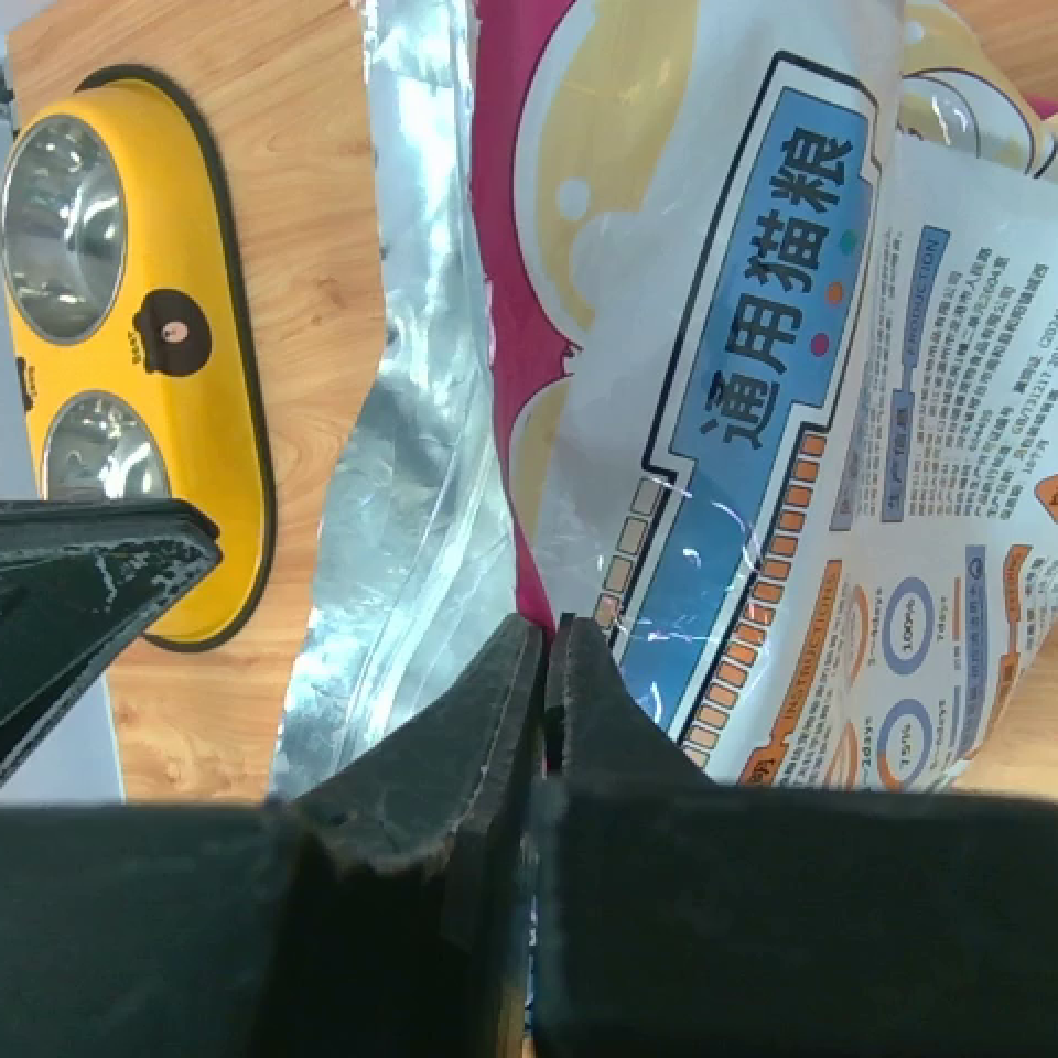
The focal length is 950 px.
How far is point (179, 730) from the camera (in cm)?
66.7
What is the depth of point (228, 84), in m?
0.560
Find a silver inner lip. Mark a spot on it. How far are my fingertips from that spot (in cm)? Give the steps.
Where the fingertips would meet: at (538, 638), depth ≈ 14.9 cm
Silver inner lip: at (62, 197), depth ≈ 59.9 cm
Ahead = object depth - fingertip depth = 59.9 - 14.9 = 45.0 cm
Right of the fingertips ≈ -32.2 cm
Down from the fingertips ≈ -22.6 cm
Distance = sqrt(ahead^2 + right^2 + down^2) = sqrt(45.0^2 + (-32.2)^2 + (-22.6)^2) = 59.8 cm
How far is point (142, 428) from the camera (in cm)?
57.9
